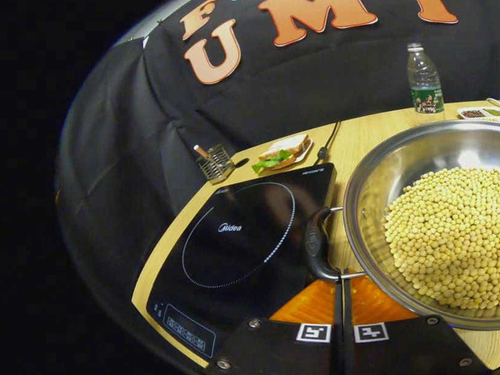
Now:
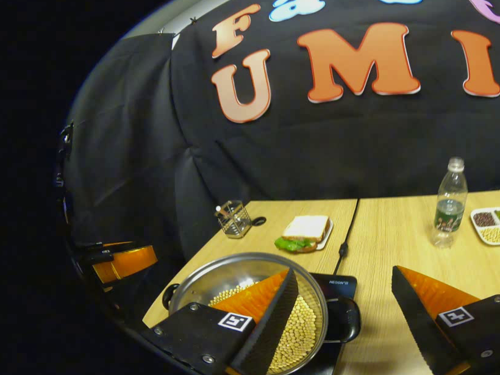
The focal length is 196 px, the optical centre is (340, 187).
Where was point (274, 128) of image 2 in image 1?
[247, 78]
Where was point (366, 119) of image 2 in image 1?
[331, 51]
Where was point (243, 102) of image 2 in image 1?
[216, 64]
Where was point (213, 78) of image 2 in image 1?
[186, 55]
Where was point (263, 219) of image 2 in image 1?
[246, 160]
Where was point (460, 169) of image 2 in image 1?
[419, 48]
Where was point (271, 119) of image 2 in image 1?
[243, 70]
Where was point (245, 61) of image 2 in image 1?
[213, 33]
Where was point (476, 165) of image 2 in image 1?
[453, 78]
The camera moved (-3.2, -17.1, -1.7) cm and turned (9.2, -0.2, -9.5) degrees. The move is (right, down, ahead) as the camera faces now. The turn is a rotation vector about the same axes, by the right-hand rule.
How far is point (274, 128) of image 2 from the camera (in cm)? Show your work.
In image 1: (247, 78)
Lens distortion: too large to triangulate
Depth by eye: about 64.3 cm
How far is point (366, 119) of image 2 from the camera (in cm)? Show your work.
In image 1: (331, 51)
Lens distortion: too large to triangulate
Depth by eye: about 57.8 cm
